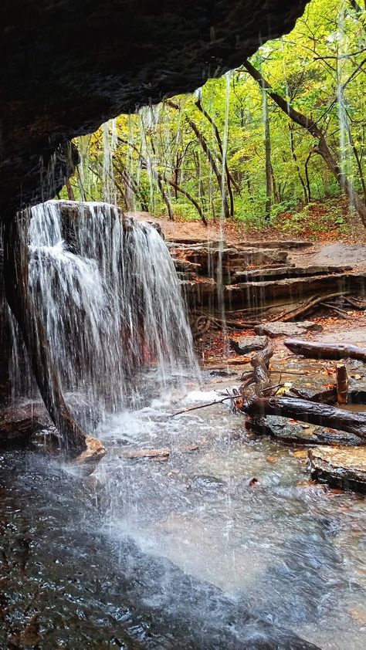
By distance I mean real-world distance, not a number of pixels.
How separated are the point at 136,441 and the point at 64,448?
3.62 feet

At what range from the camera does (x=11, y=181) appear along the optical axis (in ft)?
11.0

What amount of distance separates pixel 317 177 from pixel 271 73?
989 cm

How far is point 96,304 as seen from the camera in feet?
27.3

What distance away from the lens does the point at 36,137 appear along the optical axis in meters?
2.77

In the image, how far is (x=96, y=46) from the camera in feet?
6.75

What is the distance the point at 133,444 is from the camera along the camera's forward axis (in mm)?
5344

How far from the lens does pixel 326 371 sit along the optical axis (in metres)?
7.64

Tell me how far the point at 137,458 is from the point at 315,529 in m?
2.35

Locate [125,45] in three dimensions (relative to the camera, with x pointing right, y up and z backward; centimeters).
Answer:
(-32, 156, -210)

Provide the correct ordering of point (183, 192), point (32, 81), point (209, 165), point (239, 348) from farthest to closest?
point (209, 165) > point (183, 192) > point (239, 348) > point (32, 81)

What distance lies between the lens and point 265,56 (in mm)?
15414

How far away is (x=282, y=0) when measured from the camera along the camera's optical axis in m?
2.02

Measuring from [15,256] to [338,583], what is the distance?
444cm

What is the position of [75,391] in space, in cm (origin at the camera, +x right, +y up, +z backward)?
(-204, -126, -713)

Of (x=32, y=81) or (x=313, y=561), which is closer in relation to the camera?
(x=32, y=81)

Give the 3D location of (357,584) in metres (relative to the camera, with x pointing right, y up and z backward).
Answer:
(1.24, -1.84, -2.67)

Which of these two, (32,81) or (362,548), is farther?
(362,548)

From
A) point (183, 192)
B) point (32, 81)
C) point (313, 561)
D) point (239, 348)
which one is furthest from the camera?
point (183, 192)

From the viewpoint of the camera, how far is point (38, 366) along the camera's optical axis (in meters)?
4.70

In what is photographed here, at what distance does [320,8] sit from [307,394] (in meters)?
14.1

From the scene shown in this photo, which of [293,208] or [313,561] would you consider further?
[293,208]

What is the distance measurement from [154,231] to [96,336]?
3.92m
